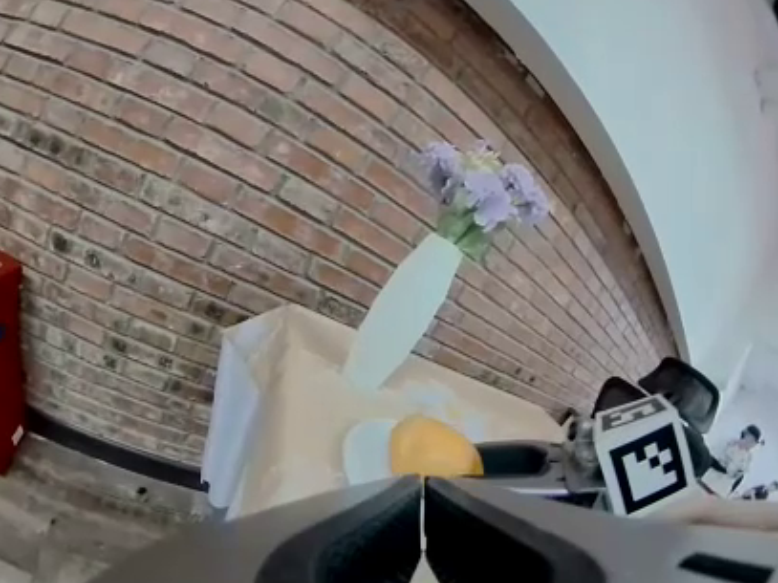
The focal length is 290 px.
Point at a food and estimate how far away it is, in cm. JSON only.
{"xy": [425, 444], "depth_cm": 23.5}
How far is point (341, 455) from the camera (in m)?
0.242
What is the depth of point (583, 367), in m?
1.206
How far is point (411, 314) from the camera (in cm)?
34.9
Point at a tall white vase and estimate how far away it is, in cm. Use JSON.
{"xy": [404, 308], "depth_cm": 33.8}
